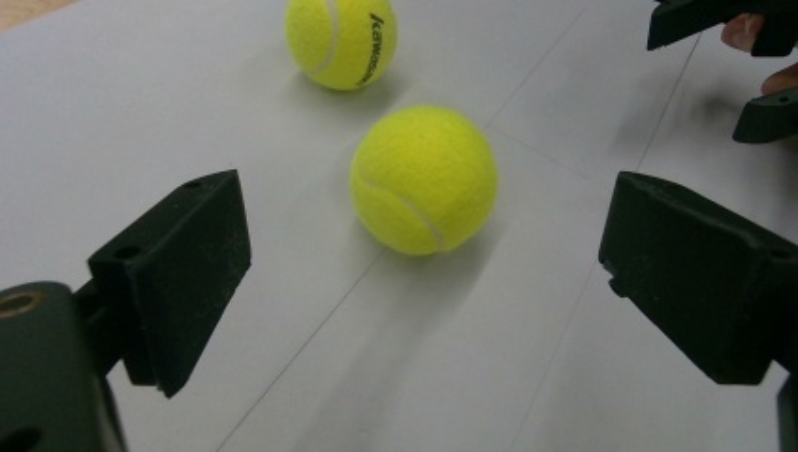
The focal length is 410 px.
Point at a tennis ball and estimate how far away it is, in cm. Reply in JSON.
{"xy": [422, 172], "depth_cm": 15.7}
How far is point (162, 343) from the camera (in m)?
0.068
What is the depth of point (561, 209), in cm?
23.0
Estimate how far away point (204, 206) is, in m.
0.079
